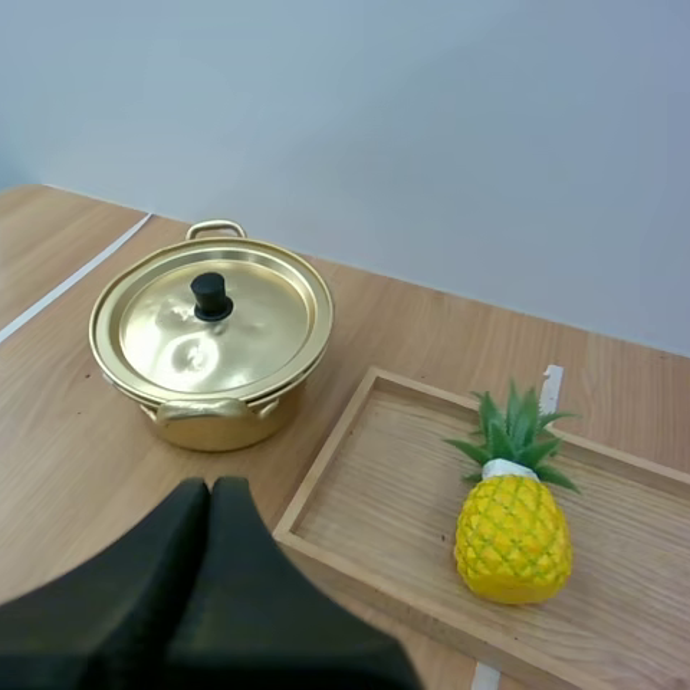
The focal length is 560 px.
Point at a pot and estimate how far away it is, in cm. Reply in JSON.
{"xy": [212, 331], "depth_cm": 37.9}
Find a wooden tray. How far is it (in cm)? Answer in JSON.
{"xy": [640, 618], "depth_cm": 30.2}
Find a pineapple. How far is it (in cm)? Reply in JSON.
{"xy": [512, 549], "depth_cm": 27.5}
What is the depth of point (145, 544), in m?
0.082
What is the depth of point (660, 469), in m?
0.352
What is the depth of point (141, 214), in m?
0.651
